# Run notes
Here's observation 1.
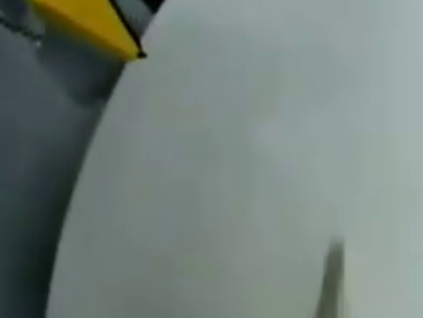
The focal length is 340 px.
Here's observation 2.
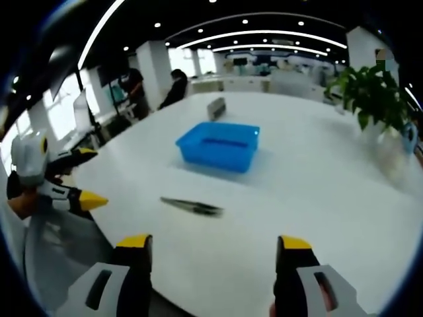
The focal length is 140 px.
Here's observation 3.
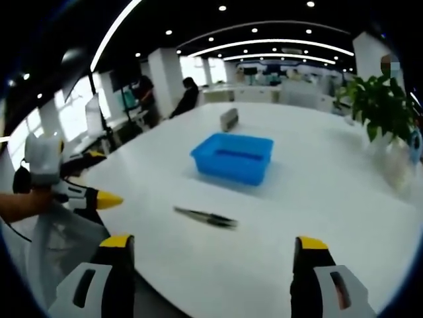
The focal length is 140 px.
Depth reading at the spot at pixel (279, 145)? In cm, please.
39.2 cm

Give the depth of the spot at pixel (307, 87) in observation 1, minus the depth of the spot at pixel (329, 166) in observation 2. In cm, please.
-8.0 cm

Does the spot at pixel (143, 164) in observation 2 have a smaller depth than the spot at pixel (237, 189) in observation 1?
no

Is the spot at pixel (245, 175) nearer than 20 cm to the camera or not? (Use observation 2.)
no

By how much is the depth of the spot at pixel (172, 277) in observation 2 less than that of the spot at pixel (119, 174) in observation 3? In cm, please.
26.5 cm

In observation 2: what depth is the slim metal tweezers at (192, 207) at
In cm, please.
23.7 cm

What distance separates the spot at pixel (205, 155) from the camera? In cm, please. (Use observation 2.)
29.8 cm

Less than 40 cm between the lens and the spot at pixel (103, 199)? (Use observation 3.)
yes

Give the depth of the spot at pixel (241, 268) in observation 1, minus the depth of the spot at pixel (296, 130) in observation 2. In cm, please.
-25.7 cm

